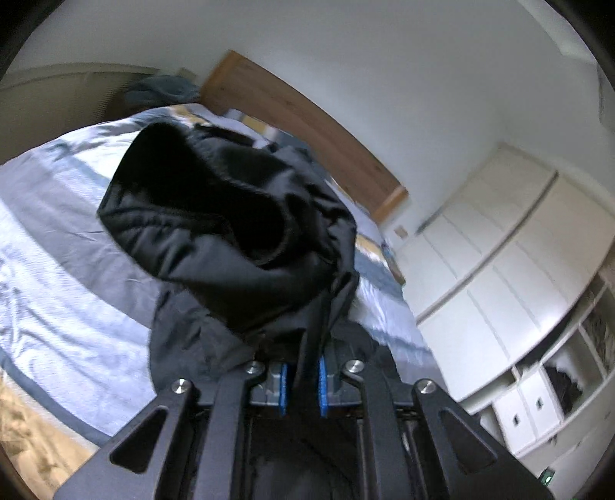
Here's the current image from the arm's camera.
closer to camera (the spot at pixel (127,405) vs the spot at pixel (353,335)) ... the spot at pixel (127,405)
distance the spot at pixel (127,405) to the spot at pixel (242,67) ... 1.71 m
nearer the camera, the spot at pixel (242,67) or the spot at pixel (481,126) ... the spot at pixel (242,67)
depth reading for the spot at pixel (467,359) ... 1.22 m
